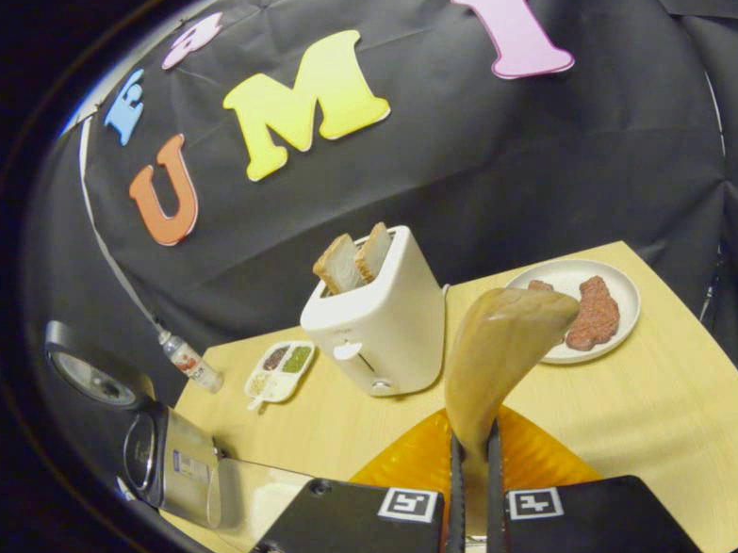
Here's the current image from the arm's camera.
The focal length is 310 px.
**Question:** Give the depth of the plate at column 621, row 287 relative to the camera. Tell me briefly.
**Answer:** Maybe 30.4 centimeters.

**Question:** distance from camera to the wooden spoon at column 502, row 333? Tell me briefly.
**Answer:** Roughly 7.5 centimeters from the viewpoint.

**Question:** Of the two, the orange mat at column 414, row 462 and the divided dish at column 282, row 369, which one is farther back? Answer in a sentence.
**Answer:** That's the divided dish.

**Question:** Tell me how far it is between the wooden spoon at column 502, row 333 and the orange mat at column 414, row 462. Tell me briefly.
**Answer:** Approximately 6.1 centimeters.

**Question:** Compute the depth of point column 218, row 217 in camera coordinates. Tell me briefly.
**Answer:** Roughly 72.4 centimeters from the viewpoint.

**Question:** What is the distance between the divided dish at column 282, row 369 and point column 246, row 162, measured point to point? Tell me briefly.
**Answer:** Straight line: 52.7 centimeters.

**Question:** Give the depth of the white toaster at column 381, row 320 relative to the camera. Tell me briefly.
**Answer:** Somewhere near 32.1 centimeters.

